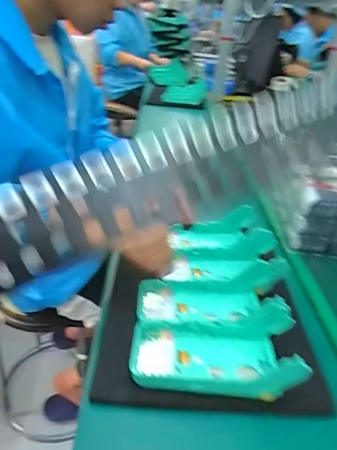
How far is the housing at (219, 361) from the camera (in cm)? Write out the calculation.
Endpoints: (130, 354), (312, 374)
Physical span ≈ 19.6 cm
Span in pixels = √((312 - 130)² + (374 - 354)²) = 183 px
Focal length ≈ 360 px
Depth = focal length · physical span / span in pixels = 360 · 19.6 / 183 = 38.6 cm
